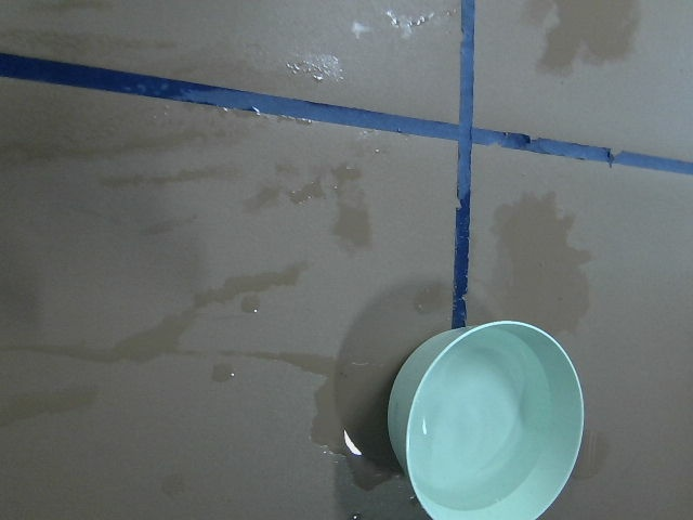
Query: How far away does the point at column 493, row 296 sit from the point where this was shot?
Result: 326 mm
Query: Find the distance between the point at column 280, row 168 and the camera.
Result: 270 mm
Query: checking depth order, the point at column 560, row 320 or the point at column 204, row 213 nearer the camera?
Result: the point at column 204, row 213
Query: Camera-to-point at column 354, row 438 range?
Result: 291 mm
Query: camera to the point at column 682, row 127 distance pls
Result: 392 mm
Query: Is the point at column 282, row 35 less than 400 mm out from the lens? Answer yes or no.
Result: yes
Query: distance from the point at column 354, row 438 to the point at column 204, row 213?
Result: 152 mm
